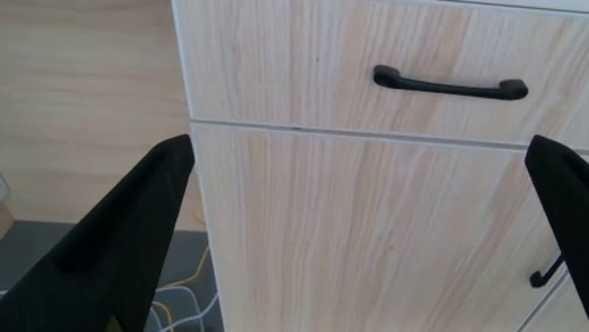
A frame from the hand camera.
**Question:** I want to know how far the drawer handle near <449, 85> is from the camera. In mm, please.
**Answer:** Approx. 314 millimeters

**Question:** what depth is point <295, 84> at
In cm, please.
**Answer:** Approx. 34.3 centimeters

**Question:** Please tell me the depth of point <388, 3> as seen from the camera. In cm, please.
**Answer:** Approx. 29.1 centimeters

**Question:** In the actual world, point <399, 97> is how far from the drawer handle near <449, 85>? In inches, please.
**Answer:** Approx. 1.6 inches

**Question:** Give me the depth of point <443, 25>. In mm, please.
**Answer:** Approx. 298 millimeters

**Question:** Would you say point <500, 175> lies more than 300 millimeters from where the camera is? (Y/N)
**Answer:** Y

